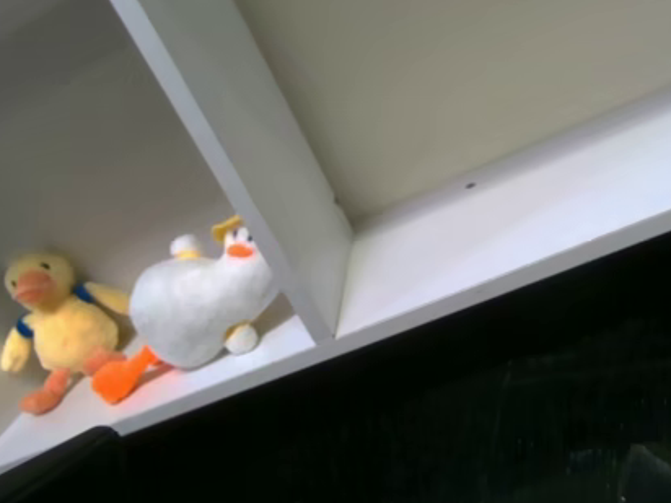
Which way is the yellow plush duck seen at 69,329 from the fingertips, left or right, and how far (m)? left by 0.265 m
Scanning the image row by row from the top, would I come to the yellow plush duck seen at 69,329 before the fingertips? yes
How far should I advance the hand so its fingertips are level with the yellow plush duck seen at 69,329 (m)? about 0.291 m
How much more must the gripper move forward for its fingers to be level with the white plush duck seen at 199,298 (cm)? about 22.3 cm
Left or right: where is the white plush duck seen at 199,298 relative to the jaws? left
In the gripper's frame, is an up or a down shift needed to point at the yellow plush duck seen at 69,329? down
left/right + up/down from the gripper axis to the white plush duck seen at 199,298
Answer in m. left by 0.122 m, down by 0.101 m
